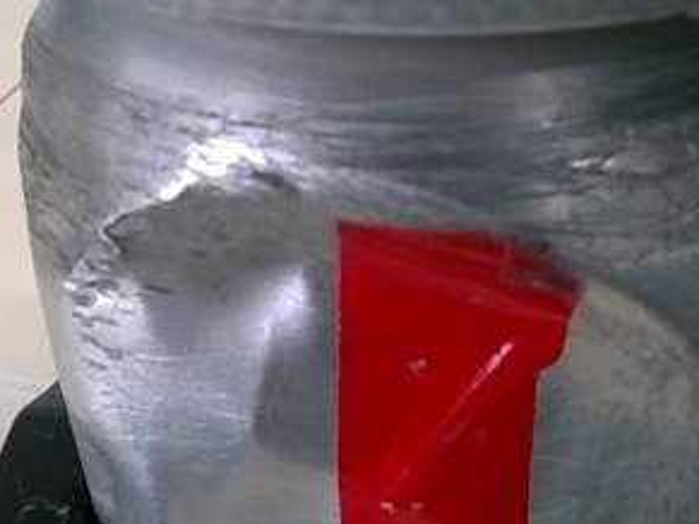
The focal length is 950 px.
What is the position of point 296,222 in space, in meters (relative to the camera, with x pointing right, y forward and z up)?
(-0.003, 0.055, 0.002)

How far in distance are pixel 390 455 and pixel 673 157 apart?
2.4cm

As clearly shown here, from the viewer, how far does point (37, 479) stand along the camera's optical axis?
0.224ft

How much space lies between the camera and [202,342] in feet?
0.19

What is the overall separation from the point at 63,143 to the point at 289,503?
2.6cm

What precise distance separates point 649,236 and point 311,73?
2.1 cm

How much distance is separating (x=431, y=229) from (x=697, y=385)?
0.02 m

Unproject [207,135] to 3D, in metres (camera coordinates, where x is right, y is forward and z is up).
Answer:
(-0.008, 0.055, 0.007)

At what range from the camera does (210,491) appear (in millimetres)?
59

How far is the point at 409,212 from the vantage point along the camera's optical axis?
54 mm

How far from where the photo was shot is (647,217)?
5.5 cm

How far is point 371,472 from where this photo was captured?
2.22 inches

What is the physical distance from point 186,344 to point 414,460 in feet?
0.05

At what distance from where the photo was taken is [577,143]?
54 mm

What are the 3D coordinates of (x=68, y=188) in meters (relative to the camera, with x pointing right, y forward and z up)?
(-0.017, 0.058, 0.005)

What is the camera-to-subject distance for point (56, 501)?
0.217ft

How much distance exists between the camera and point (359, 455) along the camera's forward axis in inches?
2.21
